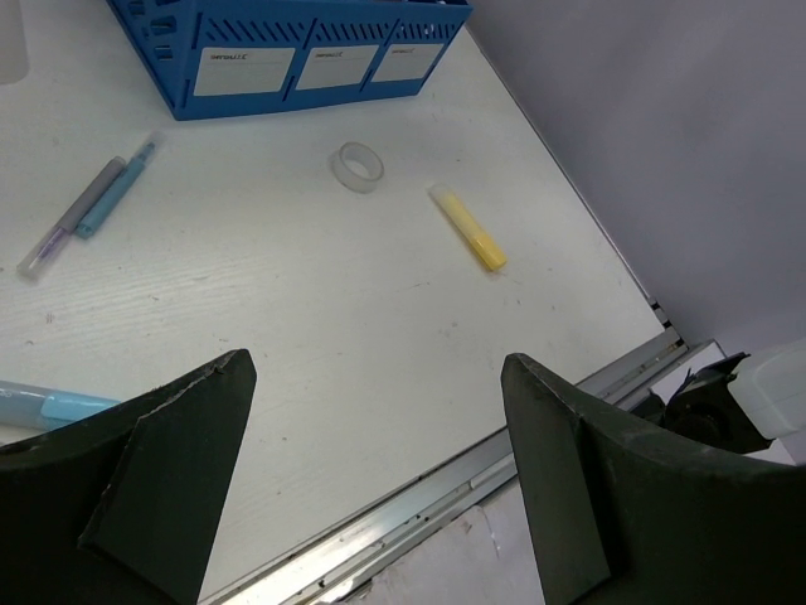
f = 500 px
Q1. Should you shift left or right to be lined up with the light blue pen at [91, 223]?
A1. left

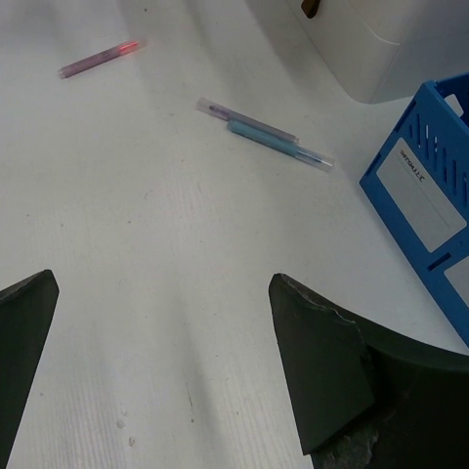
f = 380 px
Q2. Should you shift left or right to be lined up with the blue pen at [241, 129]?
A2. right

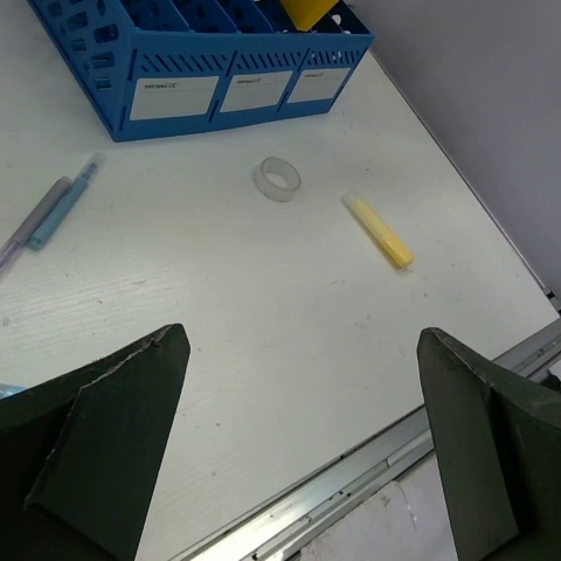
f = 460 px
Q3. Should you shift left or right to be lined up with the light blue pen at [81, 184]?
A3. left

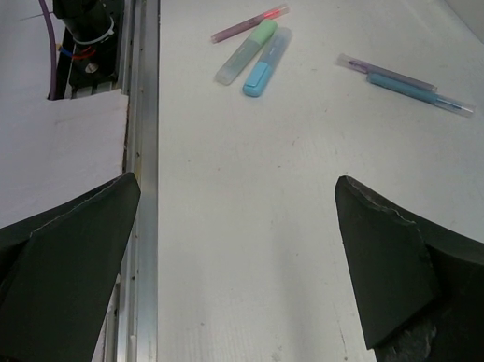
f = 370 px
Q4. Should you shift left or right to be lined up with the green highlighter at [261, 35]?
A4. right

